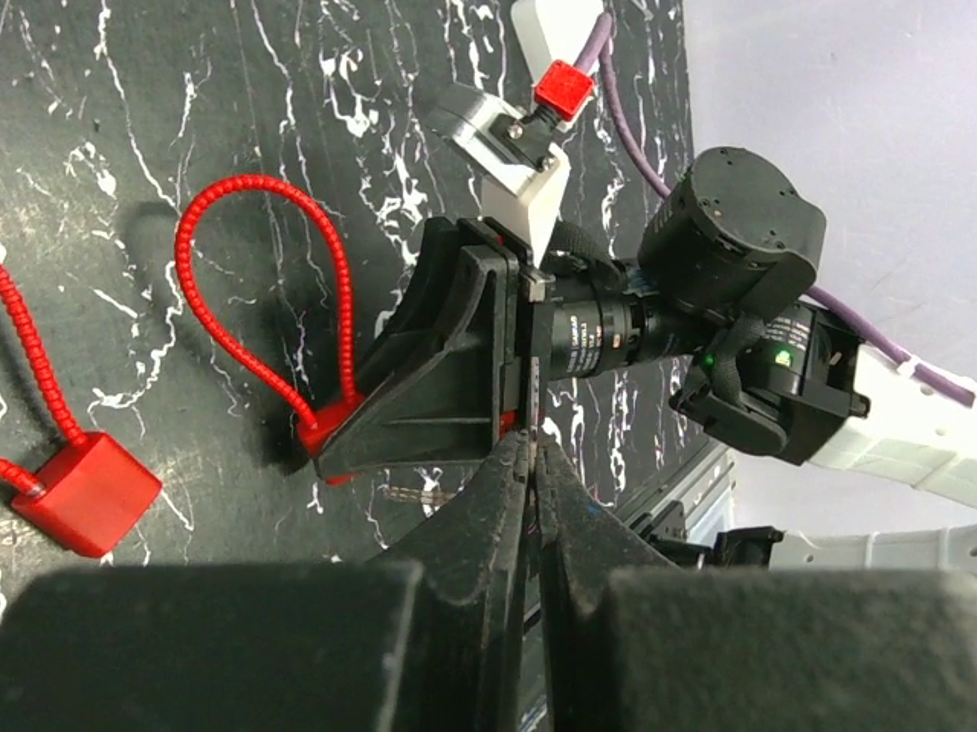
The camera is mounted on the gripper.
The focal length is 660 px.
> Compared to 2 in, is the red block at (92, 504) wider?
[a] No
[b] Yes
a
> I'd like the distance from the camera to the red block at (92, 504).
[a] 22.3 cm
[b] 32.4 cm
a
